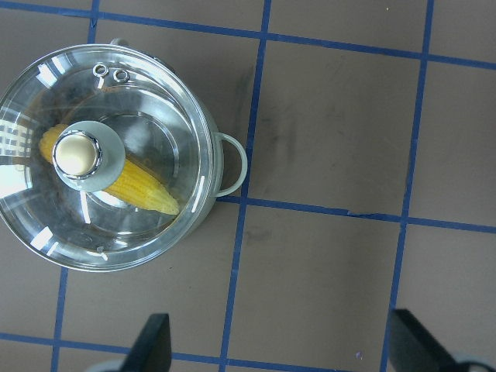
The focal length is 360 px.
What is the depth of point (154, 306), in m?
0.522
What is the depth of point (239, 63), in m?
0.515
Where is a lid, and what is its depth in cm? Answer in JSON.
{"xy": [102, 128], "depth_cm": 34.3}
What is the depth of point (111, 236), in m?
0.429
